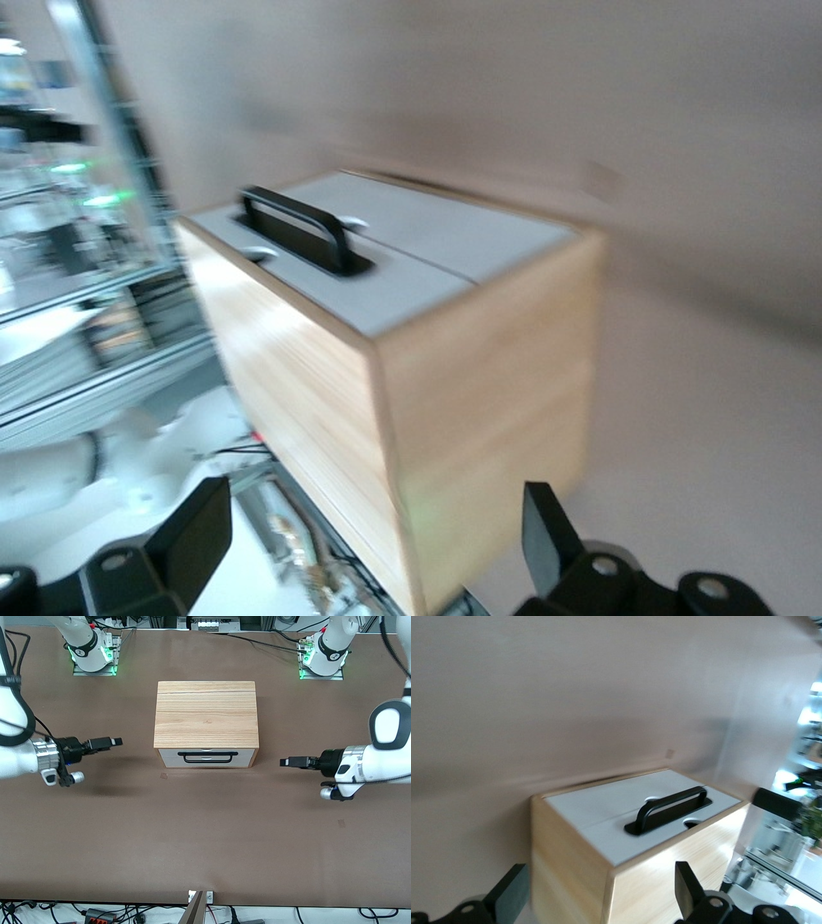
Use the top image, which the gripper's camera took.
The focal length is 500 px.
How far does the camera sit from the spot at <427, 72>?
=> Around 16.2 inches.
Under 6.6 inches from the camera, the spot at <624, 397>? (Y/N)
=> N.
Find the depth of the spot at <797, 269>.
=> Around 10.2 inches.
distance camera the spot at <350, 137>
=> Around 21.5 inches.
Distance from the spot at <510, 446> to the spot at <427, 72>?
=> Around 12.1 inches.
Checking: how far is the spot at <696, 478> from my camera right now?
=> Around 14.4 inches.
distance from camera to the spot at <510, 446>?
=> Around 14.4 inches.
